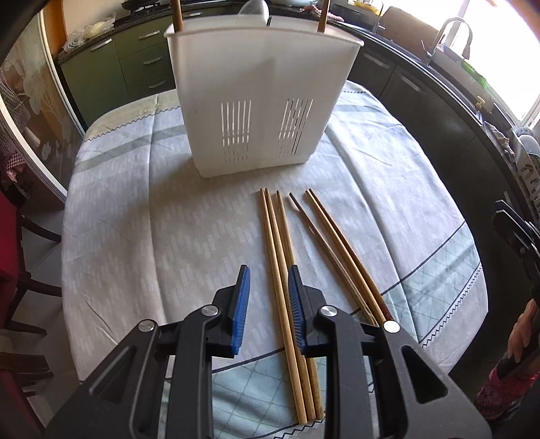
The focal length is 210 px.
<question>What's the depth to the spot at pixel [184, 96] (centimeters)? Reply in plain English.</question>
<answer>Estimated at 12.0cm.</answer>
<question>How far into the scene is the spot at pixel [203, 323], counting from the camera (centimeters)? Reply in plain English.</question>
<answer>Depth: 7.0cm.</answer>
<question>Looking at this photo, what's the depth of the spot at pixel [223, 132] (centimeters)? Reply in plain English.</question>
<answer>The camera is 16.5cm from the spot at pixel [223, 132].</answer>
<question>Quick one: how much further out is the spot at pixel [153, 165] than the spot at pixel [375, 284] (centimeters)? Reply in plain English.</question>
<answer>by 3.0cm</answer>
<question>distance from the spot at pixel [153, 165] to the spot at pixel [223, 132] (centimeters)? Reply in plain English.</question>
<answer>About 11.7cm apart.</answer>
<question>How far back from the lens is the spot at pixel [377, 180] (centimeters)? Reply in plain English.</question>
<answer>Its depth is about 25.0cm.</answer>
